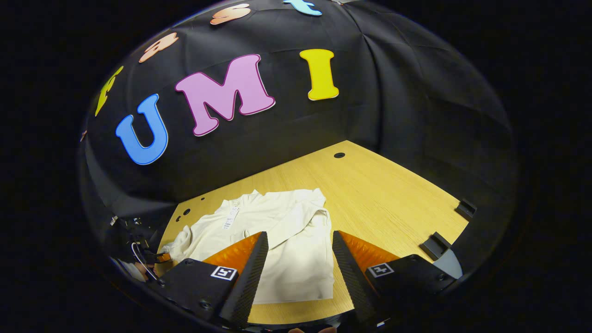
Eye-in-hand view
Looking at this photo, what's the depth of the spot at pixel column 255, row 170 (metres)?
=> 0.737
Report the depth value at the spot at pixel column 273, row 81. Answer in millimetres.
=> 497
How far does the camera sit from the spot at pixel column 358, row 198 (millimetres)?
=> 416
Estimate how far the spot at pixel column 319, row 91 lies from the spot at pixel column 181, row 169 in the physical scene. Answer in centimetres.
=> 78.6
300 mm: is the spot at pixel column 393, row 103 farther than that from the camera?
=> yes
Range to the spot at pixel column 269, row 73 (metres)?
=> 0.470
